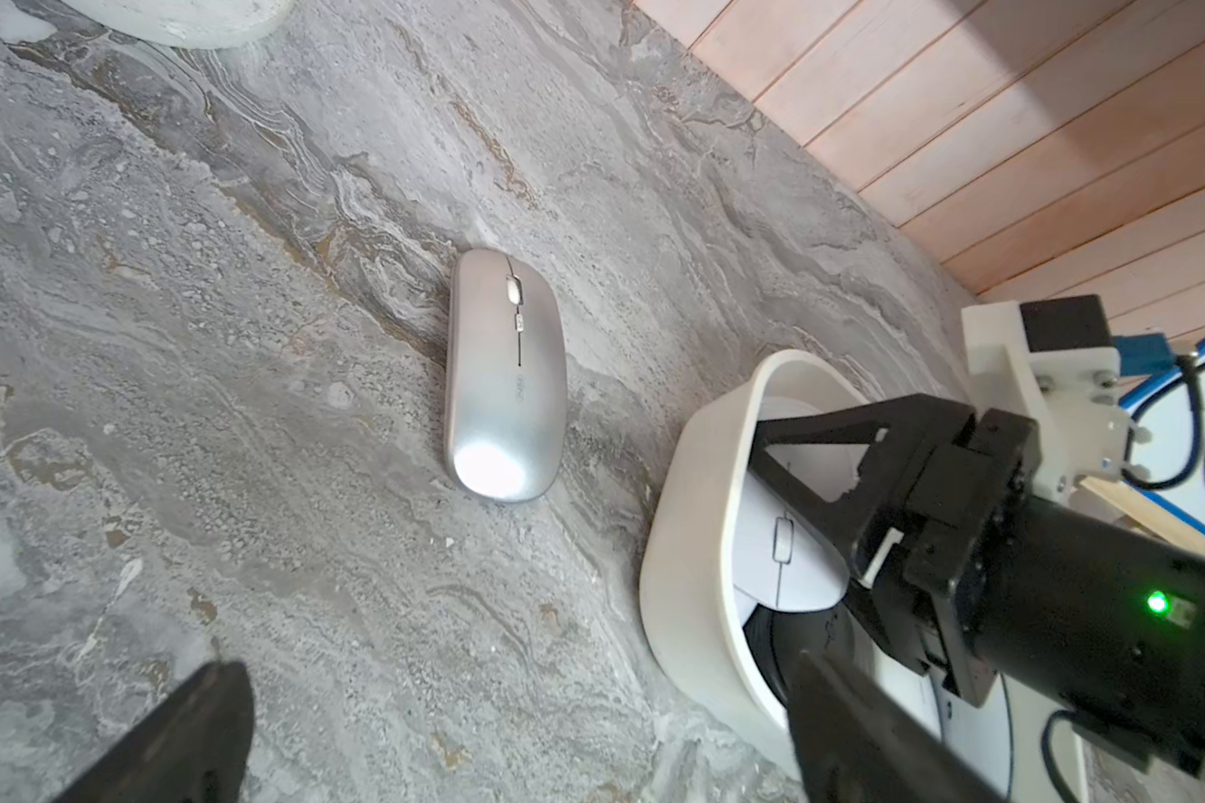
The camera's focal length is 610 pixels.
The silver mouse has a depth from the camera of 25.4 cm.
The box has a depth from the camera of 24.8 cm.
A grasp on the silver mouse requires a jaw opening of about 5.3 cm.
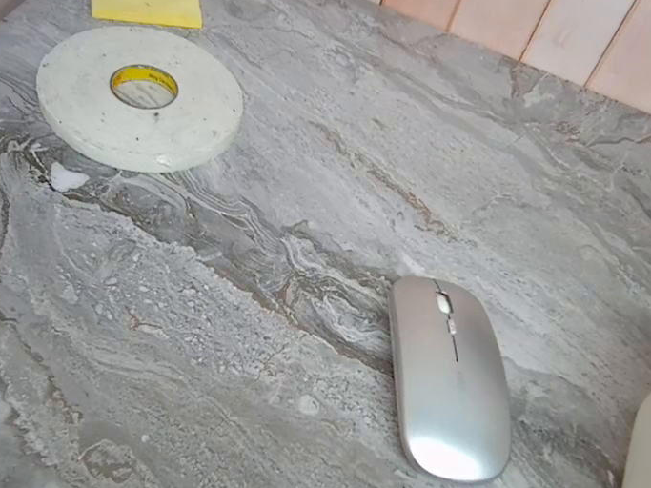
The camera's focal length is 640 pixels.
The silver mouse has a depth from the camera of 29.6 cm.
The tape roll has a depth from the camera of 39.8 cm.
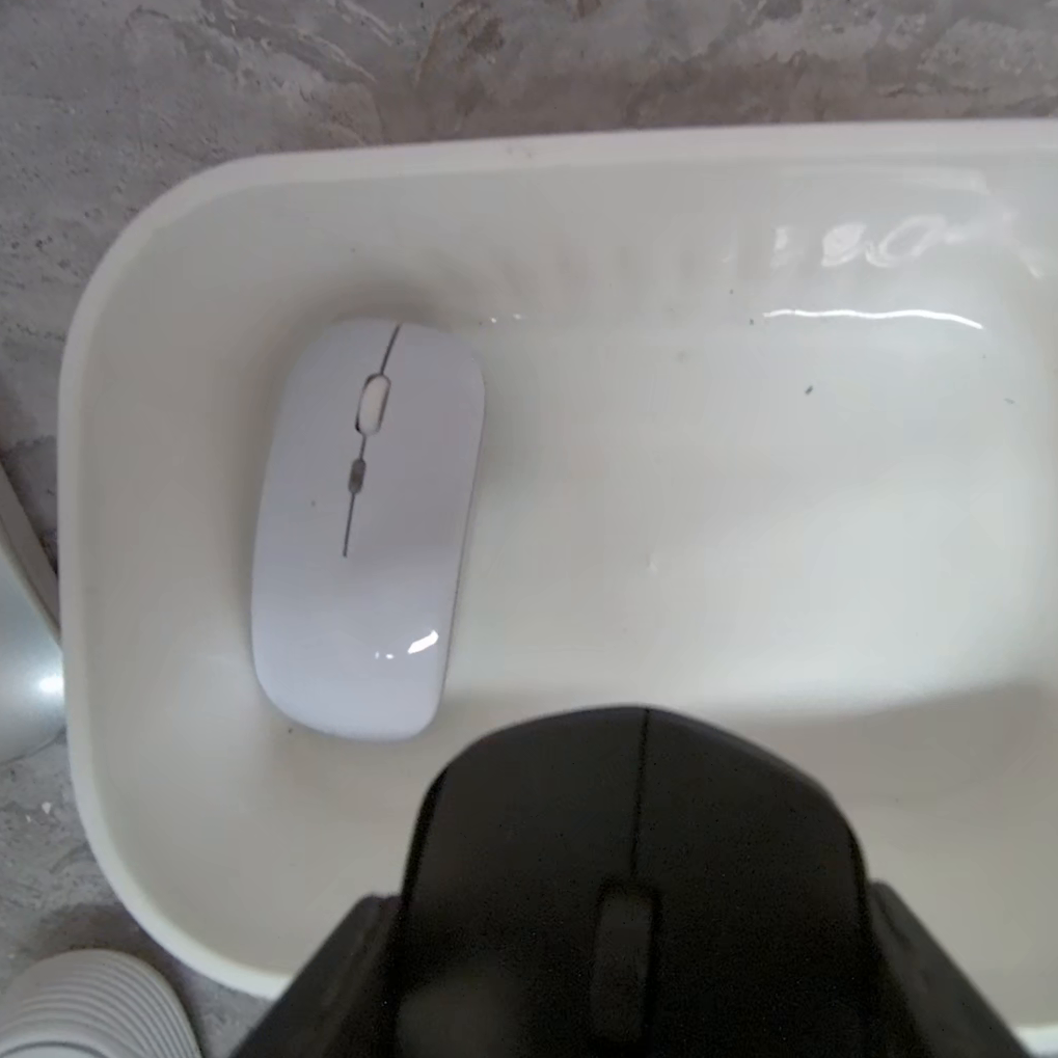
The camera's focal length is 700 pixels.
The black mouse located at (632, 831) has a depth from the camera of 8.1 cm.
The white mouse located at (368, 529) has a depth from the camera of 17.8 cm.
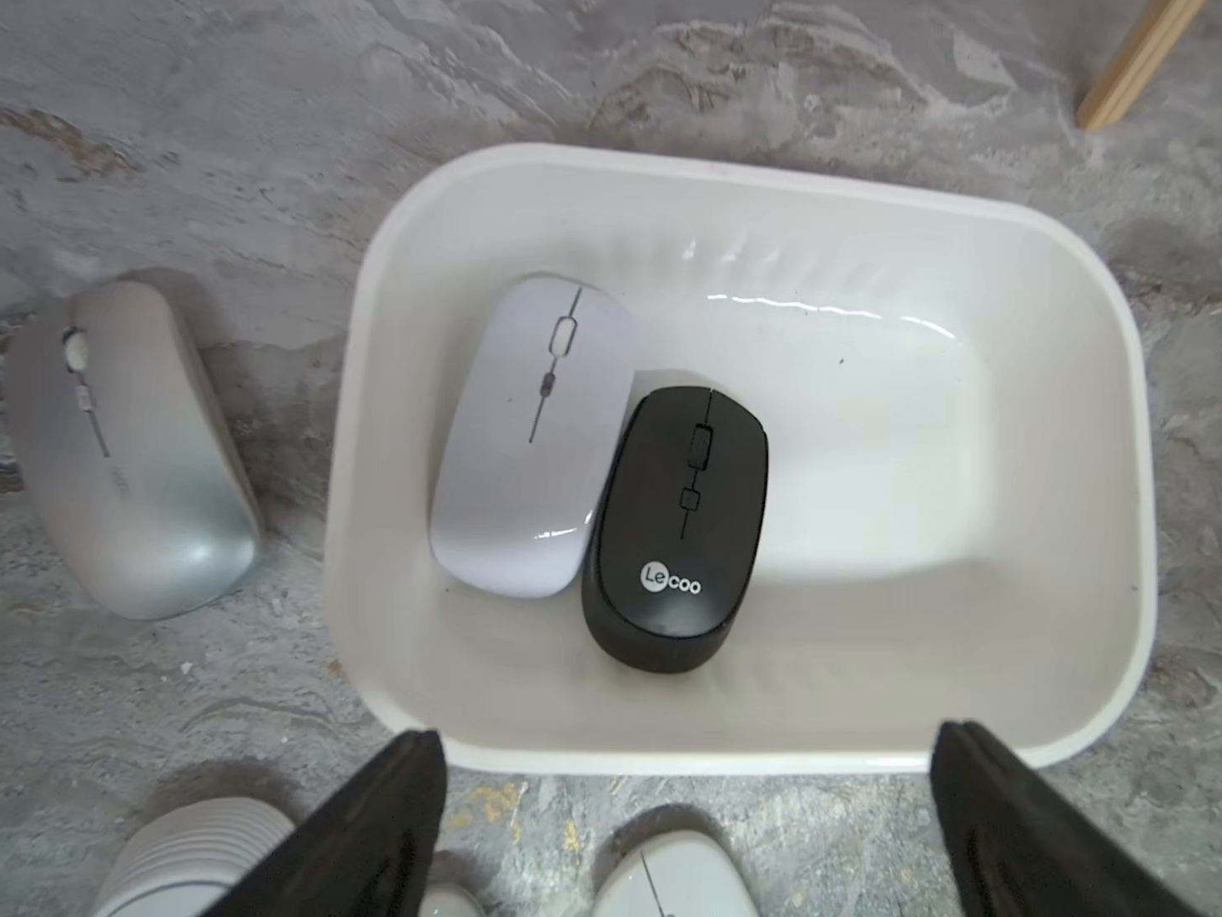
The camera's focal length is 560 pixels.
The shallow white plastic storage box has a depth from the camera of 20.5 cm.
The matte black mouse located at (677, 530) has a depth from the camera of 19.1 cm.
